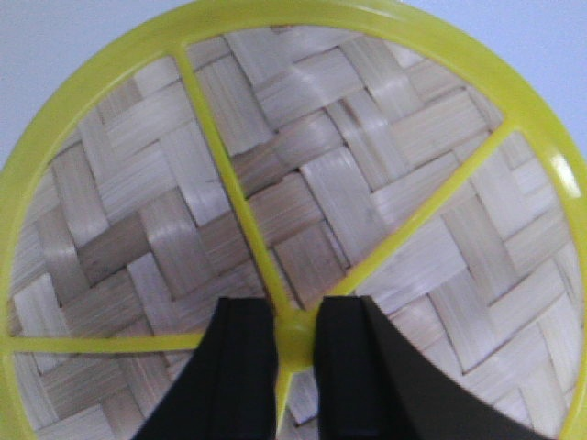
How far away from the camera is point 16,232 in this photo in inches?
5.37

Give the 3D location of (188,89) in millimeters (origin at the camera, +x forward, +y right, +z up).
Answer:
(137, -31, 36)

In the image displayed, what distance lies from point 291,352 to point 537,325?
0.07 metres

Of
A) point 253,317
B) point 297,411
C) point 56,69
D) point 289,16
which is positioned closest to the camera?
point 253,317

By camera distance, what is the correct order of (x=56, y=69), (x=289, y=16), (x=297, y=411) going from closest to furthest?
1. (x=297, y=411)
2. (x=289, y=16)
3. (x=56, y=69)

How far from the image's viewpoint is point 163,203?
0.13m

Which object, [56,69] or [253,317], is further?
[56,69]

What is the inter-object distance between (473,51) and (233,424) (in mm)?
131

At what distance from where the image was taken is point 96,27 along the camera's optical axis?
0.29m

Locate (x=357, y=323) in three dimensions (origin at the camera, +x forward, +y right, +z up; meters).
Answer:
(0.102, 0.015, -0.026)

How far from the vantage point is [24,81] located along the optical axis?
28.8cm

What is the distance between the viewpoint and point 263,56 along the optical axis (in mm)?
139

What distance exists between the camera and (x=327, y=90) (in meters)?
0.14

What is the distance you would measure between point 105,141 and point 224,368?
85 mm

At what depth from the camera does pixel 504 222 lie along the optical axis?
137mm

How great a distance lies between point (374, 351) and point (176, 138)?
0.271ft

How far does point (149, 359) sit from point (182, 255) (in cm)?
2.9

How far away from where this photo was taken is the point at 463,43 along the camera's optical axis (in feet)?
0.48

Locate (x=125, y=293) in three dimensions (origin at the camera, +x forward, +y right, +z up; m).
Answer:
(0.127, -0.046, -0.024)

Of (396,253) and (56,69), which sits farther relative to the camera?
(56,69)

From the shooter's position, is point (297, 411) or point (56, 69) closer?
point (297, 411)

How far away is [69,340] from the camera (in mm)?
127
